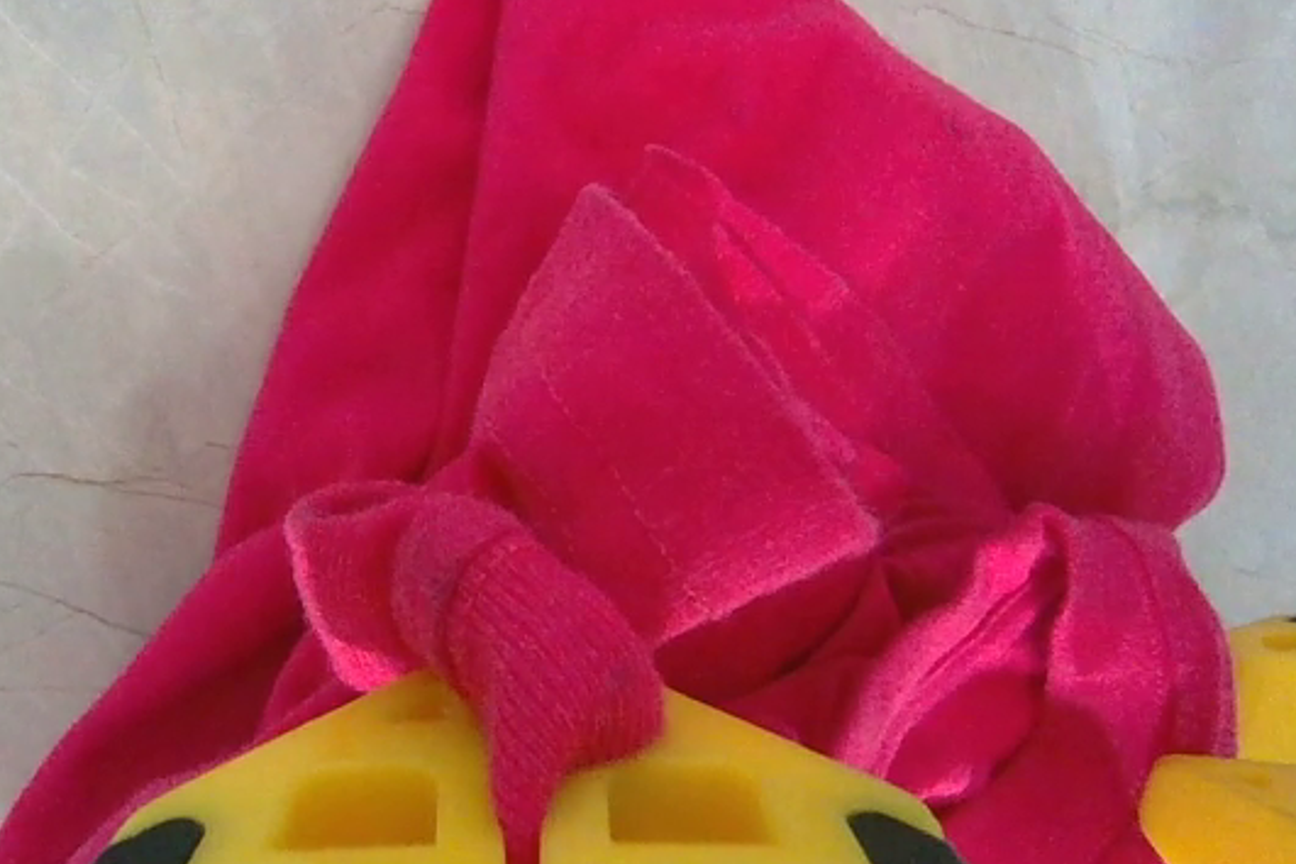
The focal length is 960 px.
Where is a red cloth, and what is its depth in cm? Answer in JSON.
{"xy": [936, 440], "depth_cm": 19.3}
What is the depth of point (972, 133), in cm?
20.6
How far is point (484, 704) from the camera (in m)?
0.07
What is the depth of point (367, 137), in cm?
16.6
